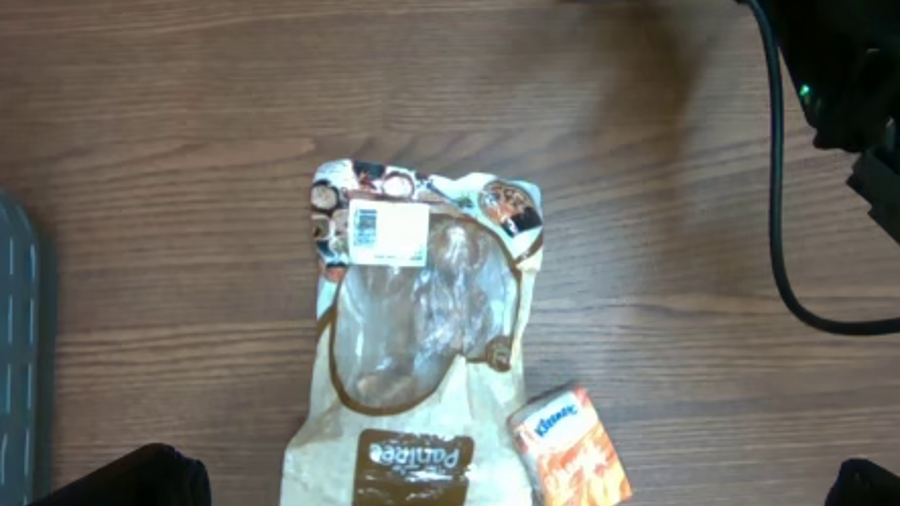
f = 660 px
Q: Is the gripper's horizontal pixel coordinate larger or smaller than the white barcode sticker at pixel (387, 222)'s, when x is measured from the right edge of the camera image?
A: smaller
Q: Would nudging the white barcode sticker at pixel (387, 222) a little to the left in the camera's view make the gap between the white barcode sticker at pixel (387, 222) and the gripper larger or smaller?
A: larger
